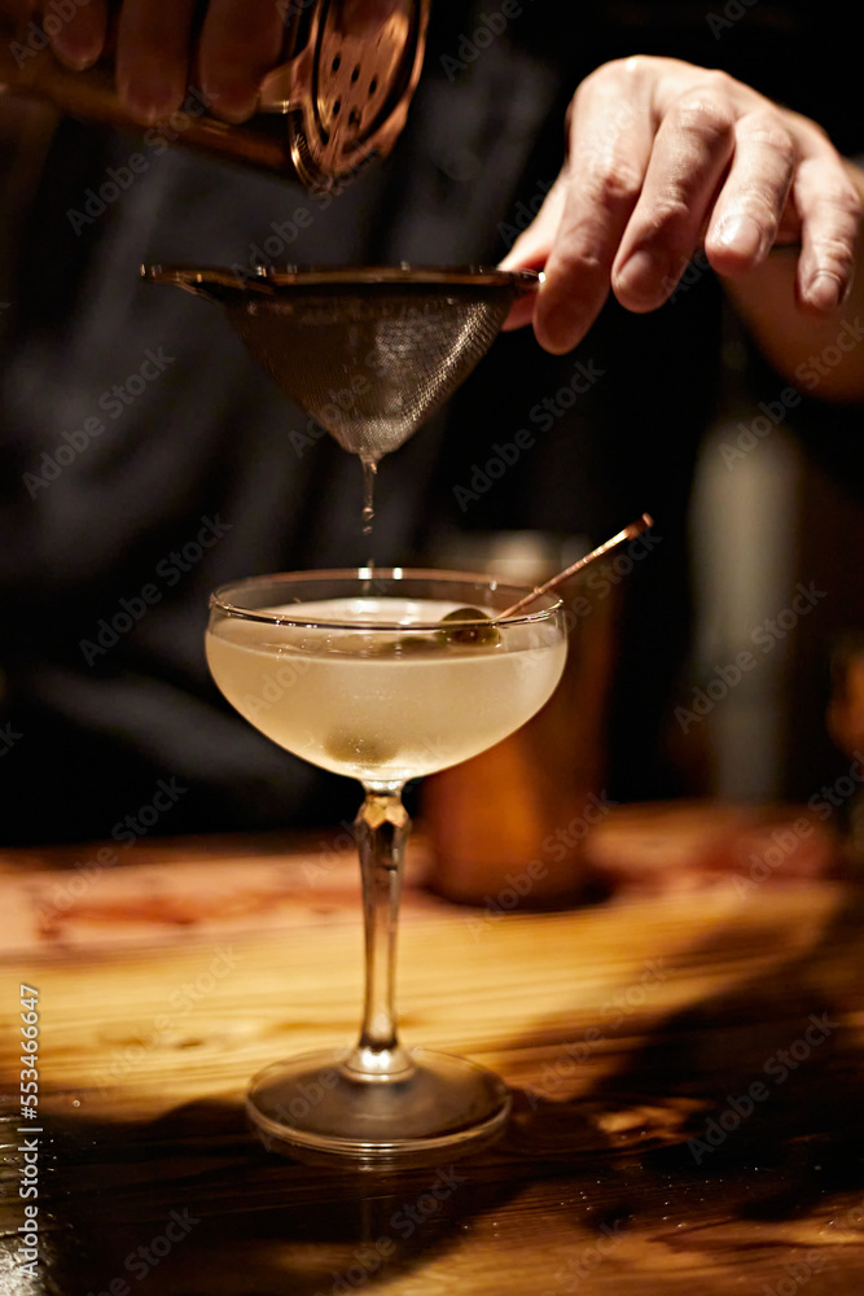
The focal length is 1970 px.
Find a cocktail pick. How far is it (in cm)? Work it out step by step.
Location: (579, 565)
Edges: (495, 620), (652, 517)
Apparent size = √((652 − 495)² + (620 − 517)²) = 188 px
Real size ≈ 4.9 cm
Depth = focal length × real size ÷ apparent size = 1970 × 4.9 ÷ 188 = 51.3 cm
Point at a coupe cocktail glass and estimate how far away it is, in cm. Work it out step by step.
Location: (384, 735)
Edges: (378, 1160), (384, 574)
Apparent size = √((384 − 378)² + (1160 − 574)²) = 586 px
Real size ≈ 15.0 cm
Depth = focal length × real size ÷ apparent size = 1970 × 15.0 ÷ 586 = 50.4 cm
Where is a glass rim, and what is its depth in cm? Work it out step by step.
Location: (364, 577)
Edges: (211, 598), (561, 600)
Apparent size = √((561 − 211)² + (600 − 598)²) = 350 px
Real size ≈ 9.8 cm
Depth = focal length × real size ÷ apparent size = 1970 × 9.8 ÷ 350 = 55.2 cm
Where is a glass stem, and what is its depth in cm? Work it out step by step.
Location: (380, 933)
Edges: (380, 1078), (382, 788)
Apparent size = √((382 − 380)² + (1078 − 788)²) = 290 px
Real size ≈ 7.6 cm
Depth = focal length × real size ÷ apparent size = 1970 × 7.6 ÷ 290 = 51.6 cm
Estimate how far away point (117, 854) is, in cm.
63.6
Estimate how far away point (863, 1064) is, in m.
0.522
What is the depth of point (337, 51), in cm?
50.1
